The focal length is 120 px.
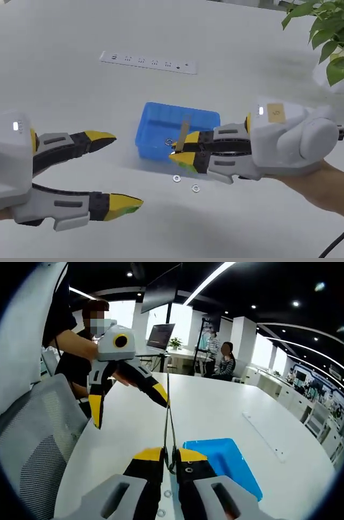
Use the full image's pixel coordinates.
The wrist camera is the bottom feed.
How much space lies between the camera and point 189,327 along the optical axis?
398.0 cm

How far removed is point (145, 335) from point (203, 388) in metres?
4.09

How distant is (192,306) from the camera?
365.7 centimetres

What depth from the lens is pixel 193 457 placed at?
86 mm

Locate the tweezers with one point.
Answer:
(169,421)

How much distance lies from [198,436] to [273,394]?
3.34 meters

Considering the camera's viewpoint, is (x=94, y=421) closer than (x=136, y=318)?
Yes

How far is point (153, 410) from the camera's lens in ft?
1.26

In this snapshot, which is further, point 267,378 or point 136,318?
point 136,318

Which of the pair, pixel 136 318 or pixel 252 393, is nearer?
pixel 252 393

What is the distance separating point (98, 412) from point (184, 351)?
311.4 centimetres

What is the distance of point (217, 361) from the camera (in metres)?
2.51

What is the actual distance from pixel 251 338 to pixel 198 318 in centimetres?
213.5

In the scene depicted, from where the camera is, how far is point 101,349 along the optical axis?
0.554ft

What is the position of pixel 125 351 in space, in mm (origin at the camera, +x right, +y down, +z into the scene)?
(-87, -74, 200)

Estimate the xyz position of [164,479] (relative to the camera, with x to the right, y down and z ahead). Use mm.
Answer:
(-13, 165, 175)

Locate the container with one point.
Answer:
(226, 466)

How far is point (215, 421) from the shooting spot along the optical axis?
1.219ft

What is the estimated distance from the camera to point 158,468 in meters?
0.07
